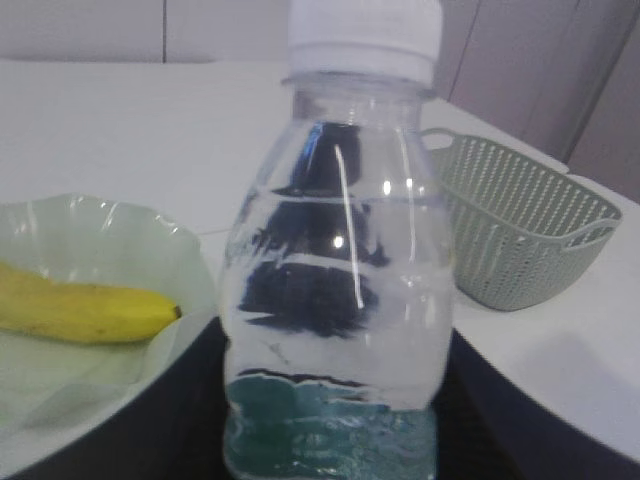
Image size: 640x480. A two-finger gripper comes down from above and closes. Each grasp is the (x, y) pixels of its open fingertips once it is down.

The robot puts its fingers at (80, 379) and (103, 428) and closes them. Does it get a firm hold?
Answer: Yes

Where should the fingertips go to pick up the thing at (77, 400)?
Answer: [[77, 379], [94, 435]]

